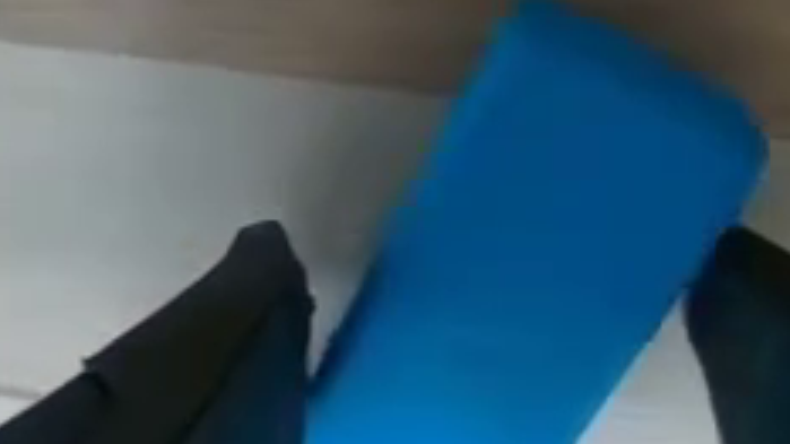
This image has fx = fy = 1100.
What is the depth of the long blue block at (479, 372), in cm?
9.4
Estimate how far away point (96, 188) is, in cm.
10.9
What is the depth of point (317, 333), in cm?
10.9
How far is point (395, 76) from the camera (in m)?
0.10
